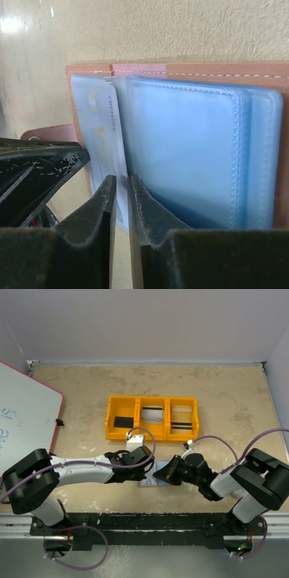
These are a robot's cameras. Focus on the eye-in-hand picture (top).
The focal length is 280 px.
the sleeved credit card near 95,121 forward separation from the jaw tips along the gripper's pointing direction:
3.3cm
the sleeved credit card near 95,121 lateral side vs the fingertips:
Left
